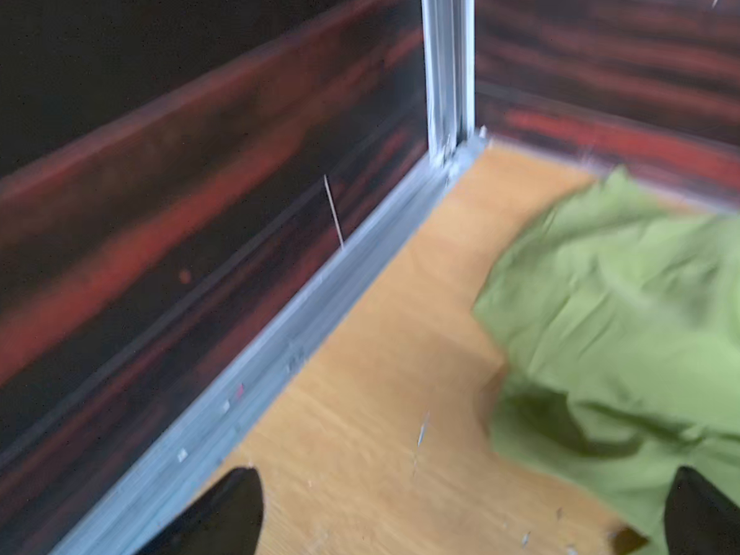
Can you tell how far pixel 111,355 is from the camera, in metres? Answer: 0.299 m
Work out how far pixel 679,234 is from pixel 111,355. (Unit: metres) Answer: 0.348 m
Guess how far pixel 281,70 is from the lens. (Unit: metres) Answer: 0.314 m
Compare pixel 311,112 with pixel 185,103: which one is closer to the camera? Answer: Pixel 185,103
